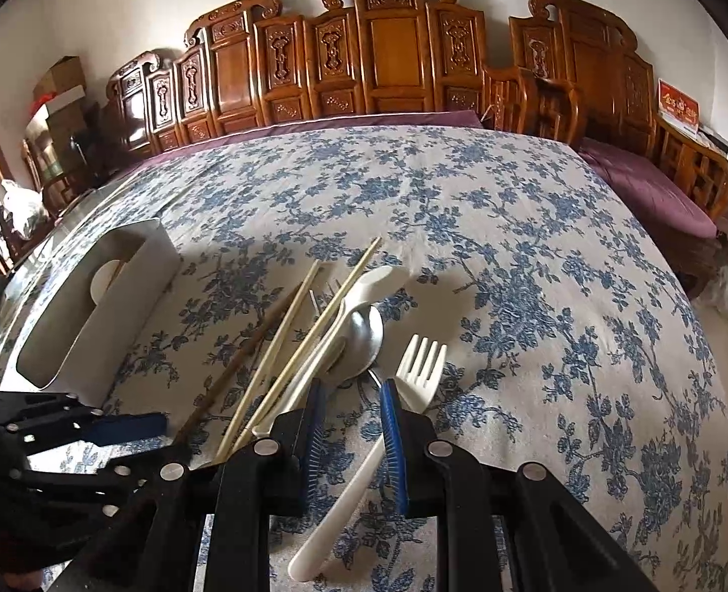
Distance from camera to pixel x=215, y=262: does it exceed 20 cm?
yep

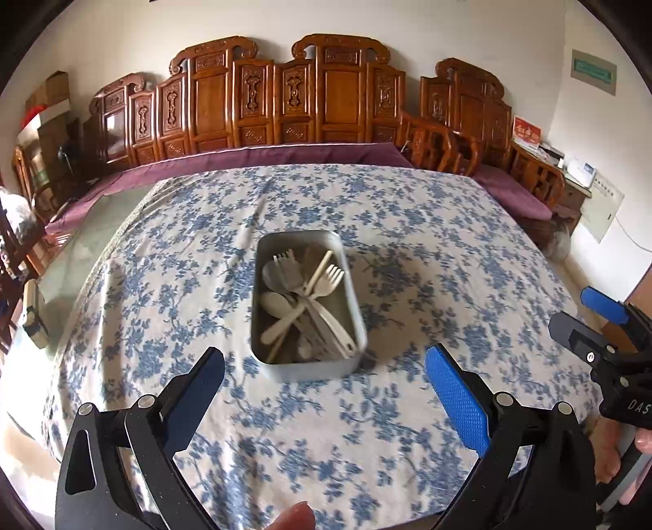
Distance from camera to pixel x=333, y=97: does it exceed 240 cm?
nope

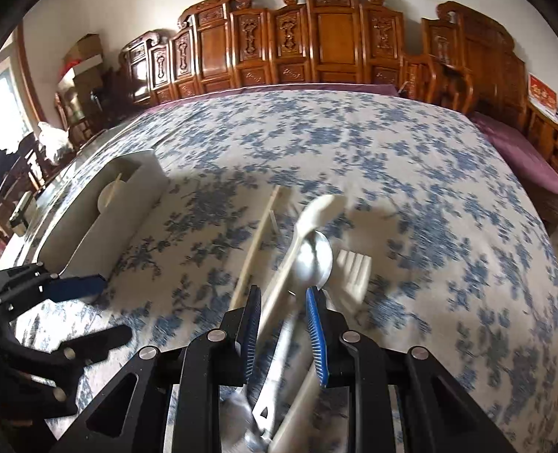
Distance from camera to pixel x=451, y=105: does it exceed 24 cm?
yep

